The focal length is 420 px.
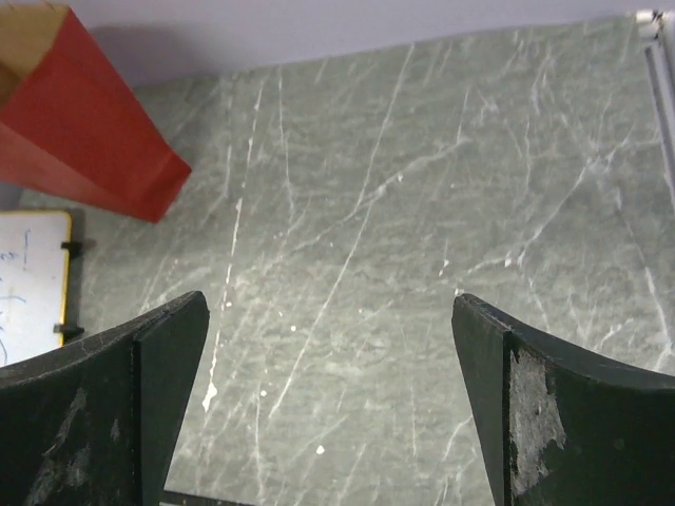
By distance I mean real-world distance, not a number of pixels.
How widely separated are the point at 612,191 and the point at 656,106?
0.462 ft

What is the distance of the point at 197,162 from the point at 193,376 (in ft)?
2.151

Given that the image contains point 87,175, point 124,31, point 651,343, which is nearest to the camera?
point 651,343

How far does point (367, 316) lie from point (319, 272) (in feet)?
0.319

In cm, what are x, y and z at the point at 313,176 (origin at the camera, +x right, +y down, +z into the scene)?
(-5.0, -11.6, 65.4)

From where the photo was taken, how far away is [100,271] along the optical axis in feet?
2.305

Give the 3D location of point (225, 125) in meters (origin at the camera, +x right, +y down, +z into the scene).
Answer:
(-0.215, -0.222, 0.739)

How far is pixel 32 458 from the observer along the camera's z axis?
0.066 meters

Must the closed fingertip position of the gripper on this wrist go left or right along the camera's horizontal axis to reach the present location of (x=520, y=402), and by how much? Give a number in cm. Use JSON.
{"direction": "right", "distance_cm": 4.2}

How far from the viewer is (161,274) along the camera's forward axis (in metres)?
0.667

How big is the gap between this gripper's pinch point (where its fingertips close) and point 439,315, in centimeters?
40.8

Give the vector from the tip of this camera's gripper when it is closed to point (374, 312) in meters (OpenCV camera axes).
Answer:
(0.042, 0.067, 0.406)

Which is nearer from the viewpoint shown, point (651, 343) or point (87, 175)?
point (651, 343)

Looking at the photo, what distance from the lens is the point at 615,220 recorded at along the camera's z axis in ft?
1.691

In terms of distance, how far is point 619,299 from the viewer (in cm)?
48.4

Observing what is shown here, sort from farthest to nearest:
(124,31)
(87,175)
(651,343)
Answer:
(124,31), (87,175), (651,343)

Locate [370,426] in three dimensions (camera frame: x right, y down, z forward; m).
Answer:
(0.031, 0.217, 0.509)

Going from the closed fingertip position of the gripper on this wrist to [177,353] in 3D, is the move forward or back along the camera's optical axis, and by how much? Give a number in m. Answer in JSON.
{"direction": "back", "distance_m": 0.027}

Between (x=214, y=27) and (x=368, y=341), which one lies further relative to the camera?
(x=214, y=27)

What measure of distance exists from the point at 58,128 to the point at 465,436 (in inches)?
25.05

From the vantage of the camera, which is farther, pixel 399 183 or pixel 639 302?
pixel 399 183

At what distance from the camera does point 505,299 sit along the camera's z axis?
0.518 metres

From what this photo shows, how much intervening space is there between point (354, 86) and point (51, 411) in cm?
69.4

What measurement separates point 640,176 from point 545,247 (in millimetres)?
152

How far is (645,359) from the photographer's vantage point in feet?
1.502

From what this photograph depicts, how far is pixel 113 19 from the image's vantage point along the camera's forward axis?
27.45 inches

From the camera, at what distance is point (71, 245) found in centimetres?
70.1
